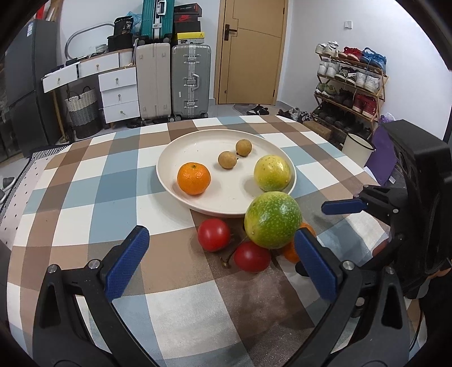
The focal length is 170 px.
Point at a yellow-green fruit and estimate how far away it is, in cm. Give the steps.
Location: (272, 173)
Edge pixels: (253, 173), (292, 173)
Size in pixels = 292 - 253 = 39 px
Real size: about 6.0 cm
Depth = focal length * real size / size in pixels = 170 * 6.0 / 39 = 26.2 cm
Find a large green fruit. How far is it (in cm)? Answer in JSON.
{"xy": [273, 219], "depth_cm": 14.7}
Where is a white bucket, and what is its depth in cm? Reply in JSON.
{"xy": [356, 147], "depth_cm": 108.8}
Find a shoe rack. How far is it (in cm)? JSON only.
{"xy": [350, 85], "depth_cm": 116.5}
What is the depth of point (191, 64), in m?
1.397
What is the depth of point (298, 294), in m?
0.151
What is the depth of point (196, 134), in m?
0.362
